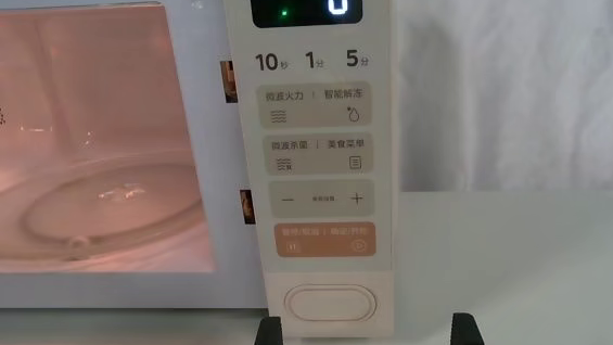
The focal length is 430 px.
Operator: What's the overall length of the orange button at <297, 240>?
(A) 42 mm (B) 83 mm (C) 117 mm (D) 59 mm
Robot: D
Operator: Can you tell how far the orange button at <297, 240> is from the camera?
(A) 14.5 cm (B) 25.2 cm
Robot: B
